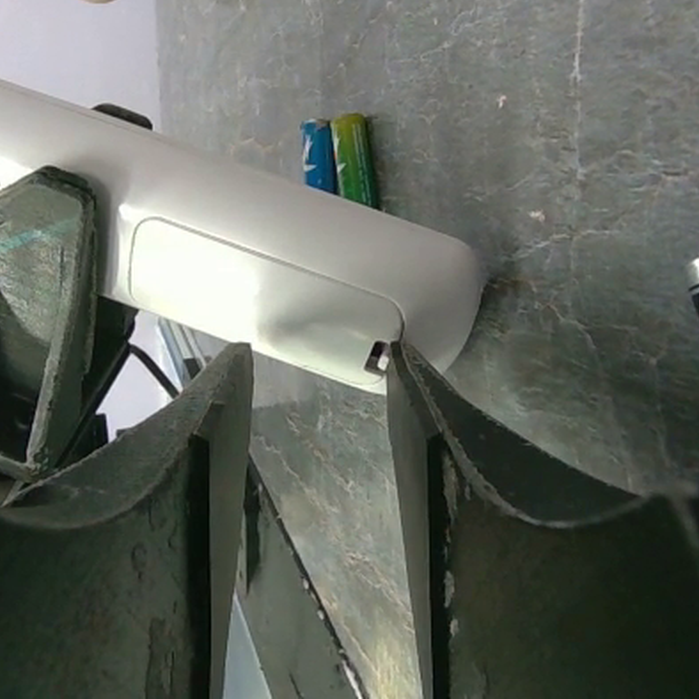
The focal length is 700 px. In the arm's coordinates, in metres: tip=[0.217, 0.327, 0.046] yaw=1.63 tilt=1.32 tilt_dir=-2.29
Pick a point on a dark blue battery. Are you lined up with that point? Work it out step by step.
Dark blue battery: at (323, 139)
Going straight down, the gripper lands at: (335, 357)
Error right in the picture ≈ -0.081 m
Error up in the picture ≈ 0.052 m
Picture right, in the arm's axes = (cos(yaw), sin(yaw)) = (cos(1.63), sin(1.63)) = (-0.059, 0.998)
Picture up, in the arm's axes = (-sin(yaw), cos(yaw)) = (-0.998, -0.059)
Move = error right × picture right + error up × picture up = -0.081 × (-0.059, 0.998) + 0.052 × (-0.998, -0.059) = (-0.047, -0.084) m
New position = tip + move = (0.217, 0.327) + (-0.047, -0.084) = (0.170, 0.243) m
Length of the move = √((-0.047)² + (-0.084)²) = 0.096 m
Lined up (within 0.02 m)? 0.096 ≥ 0.02, so no
